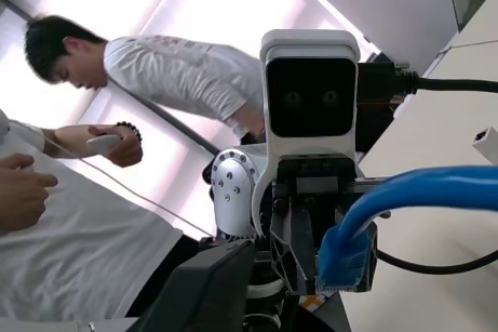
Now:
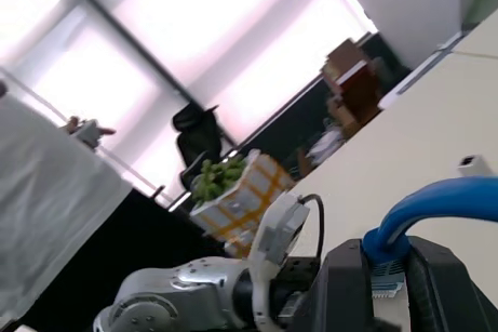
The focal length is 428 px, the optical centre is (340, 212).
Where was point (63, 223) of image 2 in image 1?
[119, 278]
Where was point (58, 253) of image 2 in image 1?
[119, 307]
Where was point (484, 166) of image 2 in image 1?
[497, 137]
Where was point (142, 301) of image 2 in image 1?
moved
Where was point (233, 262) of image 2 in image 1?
moved
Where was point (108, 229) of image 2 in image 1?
[160, 277]
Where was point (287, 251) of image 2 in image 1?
moved
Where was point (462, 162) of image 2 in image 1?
[476, 138]
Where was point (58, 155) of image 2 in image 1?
[107, 216]
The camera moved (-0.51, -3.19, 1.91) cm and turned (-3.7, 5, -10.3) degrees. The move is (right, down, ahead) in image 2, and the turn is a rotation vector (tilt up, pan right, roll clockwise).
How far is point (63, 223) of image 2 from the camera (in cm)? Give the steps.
In image 1: (119, 278)
Lens distortion: small
Without the rotation = (119, 278) rotated by (3.7, -5, 10.3) degrees = (64, 207)
Disparity in y = 207 - 223 = -16 px
Pixels from centre = 207 - 212 = -5 px
Depth = (focal length × move down - pixels from centre × move ahead) / disparity = (428 × (-3.19) - (-5) × 1.91) / (-16) = (-1365.32 - (-9.55)) / (-16) = -1355.77 / (-16) = 84.7 cm
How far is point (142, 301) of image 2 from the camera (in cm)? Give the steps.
In image 1: it moved, so can't triangulate
Depth ≈ 34.6 cm
